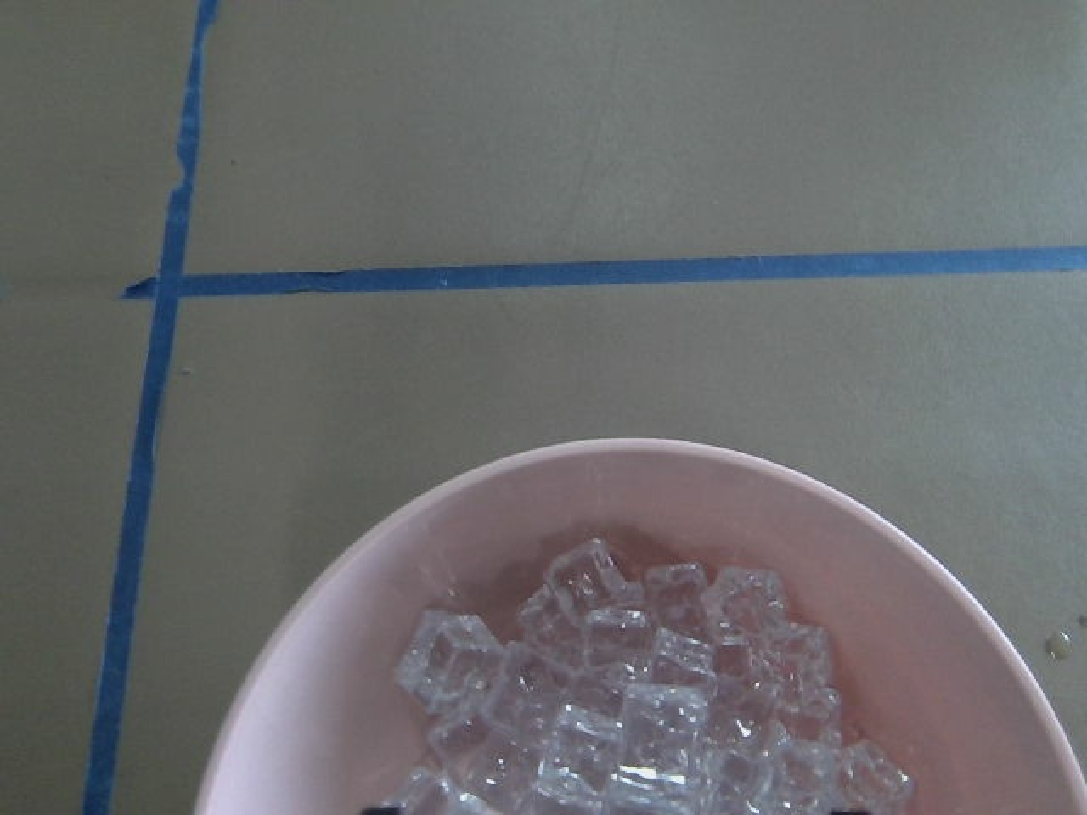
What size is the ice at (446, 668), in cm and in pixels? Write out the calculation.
Actual size ≈ 3.2 cm
Opposite edges: (426, 711), (473, 615)
Size in pixels = √((473 − 426)² + (711 − 615)²) = 107 px
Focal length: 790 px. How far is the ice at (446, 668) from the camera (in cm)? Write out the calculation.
Depth = focal length × actual size ÷ size in pixels = 790 × 3.2 ÷ 107 = 23.6 cm
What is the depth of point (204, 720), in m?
0.278
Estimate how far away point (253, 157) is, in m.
0.339
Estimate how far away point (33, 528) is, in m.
0.299
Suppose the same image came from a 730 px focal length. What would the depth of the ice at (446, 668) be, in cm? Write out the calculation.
Depth = focal length × actual size ÷ size in pixels = 730 × 3.2 ÷ 107 = 21.8 cm
